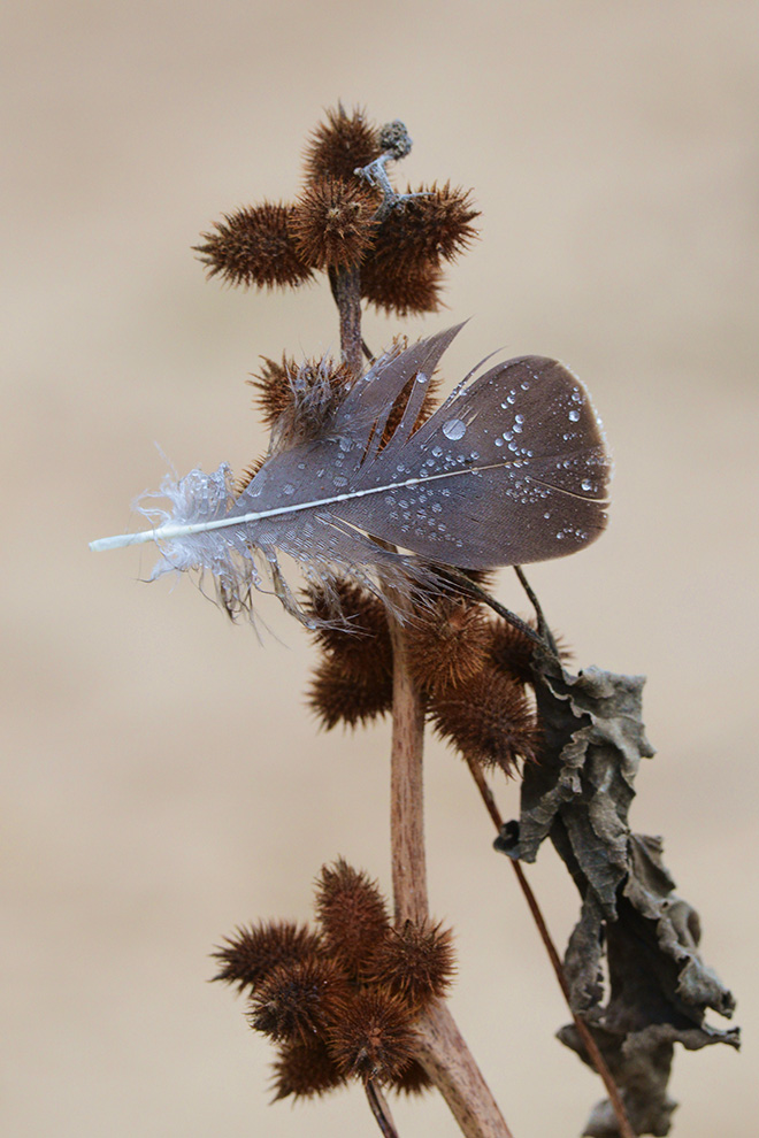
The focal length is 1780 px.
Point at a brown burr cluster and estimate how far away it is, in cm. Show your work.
Pixel: (347, 222)
Endpoints: (202, 236), (476, 213)
Size in pixels = √((476 - 202)² + (236 - 213)²) = 275 px
True size ≈ 5.0 cm
Depth = focal length · true size / size in pixels = 1780 · 5.0 / 275 = 32.4 cm
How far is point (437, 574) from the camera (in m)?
0.317
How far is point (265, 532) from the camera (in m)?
0.308
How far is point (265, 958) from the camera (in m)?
0.323
